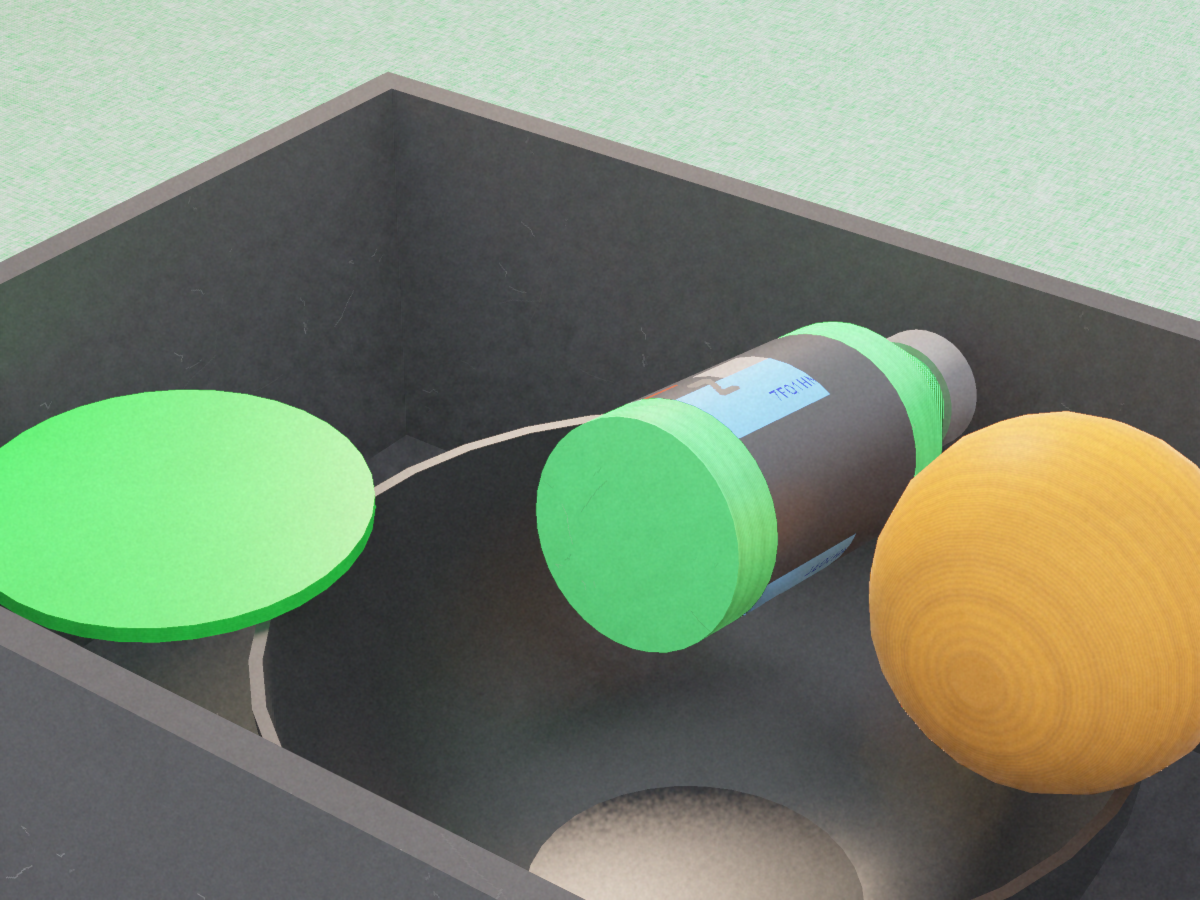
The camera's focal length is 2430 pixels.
Input: Camera distance of the spot at (188, 157) (mm)?
Output: 2724
Input: What depth would a depth sensor at the camera report for the coaster at (177, 515) (mm)?
Output: 569
Input: Work out whether the spot at (86, 183) or the bottle at (744, 478) is the more distant one.
Output: spot at (86, 183)
Input: Which is closer: the spot at (1099, 749), the spot at (687, 88)?
Output: spot at (1099, 749)
Input: Judge whether the spot at (315, 259) lies more than 1400 mm away from the camera. (Y/N)
Output: N
